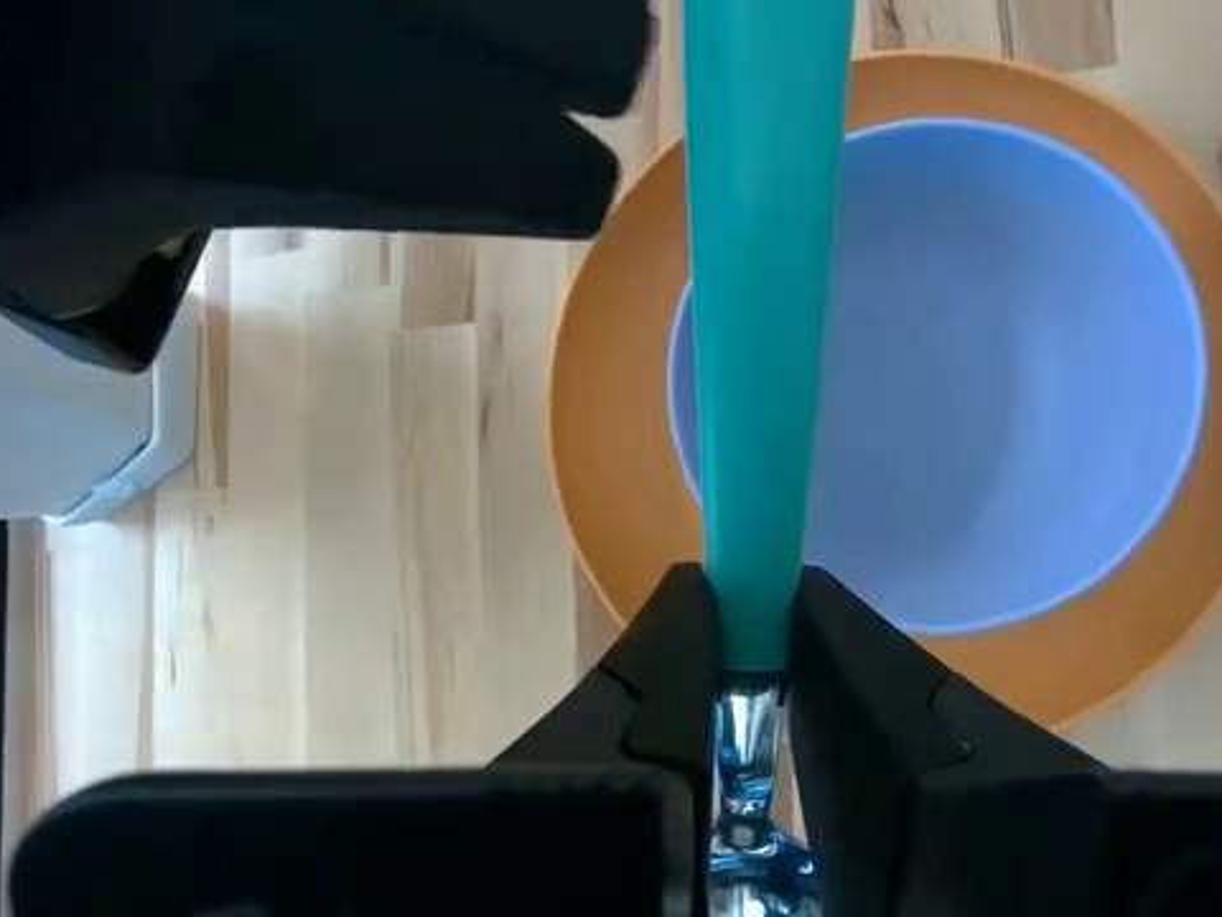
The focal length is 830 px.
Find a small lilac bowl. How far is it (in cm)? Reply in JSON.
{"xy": [1014, 396], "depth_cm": 28.6}
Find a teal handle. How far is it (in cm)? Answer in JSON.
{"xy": [737, 123], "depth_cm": 6.5}
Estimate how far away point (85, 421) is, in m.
0.34
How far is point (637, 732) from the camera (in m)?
0.06
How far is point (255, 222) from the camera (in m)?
0.11
